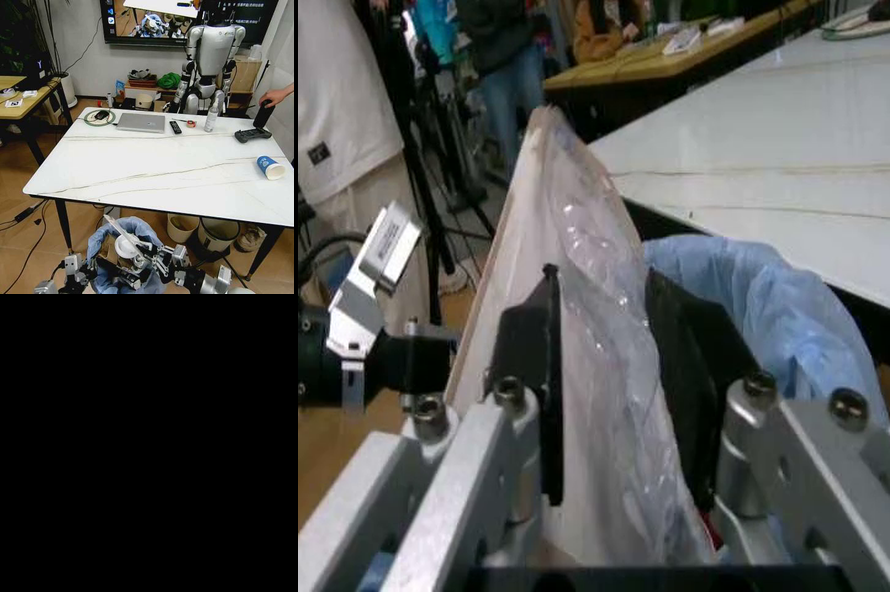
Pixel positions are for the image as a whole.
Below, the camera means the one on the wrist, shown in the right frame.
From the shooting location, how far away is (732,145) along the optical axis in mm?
518

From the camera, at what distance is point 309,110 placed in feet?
2.787

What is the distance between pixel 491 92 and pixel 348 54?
157.2 centimetres

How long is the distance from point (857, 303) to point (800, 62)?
0.585 meters

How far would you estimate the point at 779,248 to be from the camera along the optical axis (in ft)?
1.066

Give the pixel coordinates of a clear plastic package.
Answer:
(584,284)

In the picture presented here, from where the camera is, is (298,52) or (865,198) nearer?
(865,198)

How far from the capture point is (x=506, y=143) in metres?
2.480

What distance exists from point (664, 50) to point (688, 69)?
177 millimetres

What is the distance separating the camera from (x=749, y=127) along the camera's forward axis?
0.553 meters

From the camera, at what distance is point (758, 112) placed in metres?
0.586

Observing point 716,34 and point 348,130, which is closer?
point 348,130

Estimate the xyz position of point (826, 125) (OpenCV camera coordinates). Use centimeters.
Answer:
(26.8, -14.8, 48.2)

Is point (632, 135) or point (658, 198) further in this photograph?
point (632, 135)

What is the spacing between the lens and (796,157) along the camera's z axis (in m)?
0.442

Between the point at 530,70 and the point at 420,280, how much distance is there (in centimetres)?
155.0

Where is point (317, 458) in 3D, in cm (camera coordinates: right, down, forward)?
(-109.2, 48.0, 148.3)

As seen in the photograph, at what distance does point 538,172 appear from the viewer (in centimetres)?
16.7
